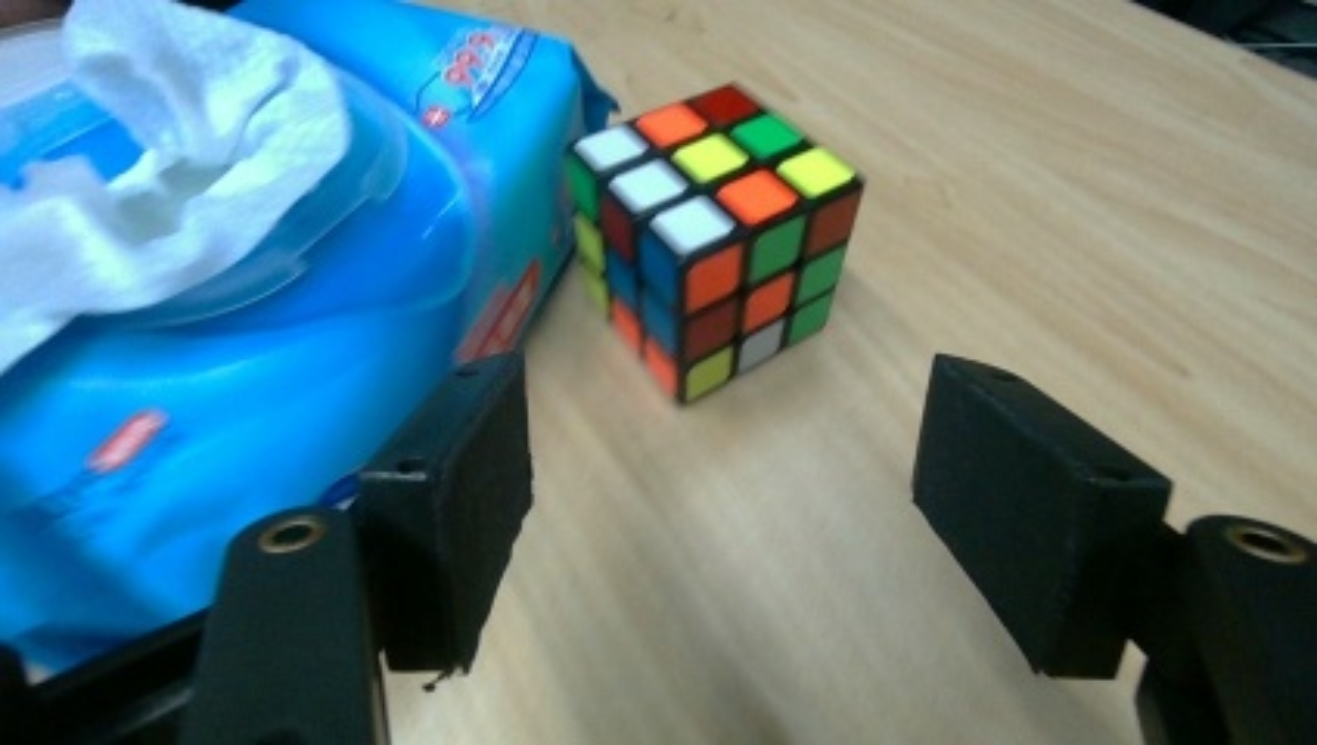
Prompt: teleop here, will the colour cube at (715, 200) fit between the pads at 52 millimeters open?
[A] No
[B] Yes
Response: [A] No

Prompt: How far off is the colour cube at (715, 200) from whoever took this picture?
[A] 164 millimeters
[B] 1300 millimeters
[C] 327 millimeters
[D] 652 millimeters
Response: [A] 164 millimeters

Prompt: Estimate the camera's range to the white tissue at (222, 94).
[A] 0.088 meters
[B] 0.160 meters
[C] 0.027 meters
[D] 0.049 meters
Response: [B] 0.160 meters

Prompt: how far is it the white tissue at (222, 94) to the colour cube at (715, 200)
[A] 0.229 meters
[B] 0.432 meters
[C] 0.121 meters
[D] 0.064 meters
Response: [C] 0.121 meters

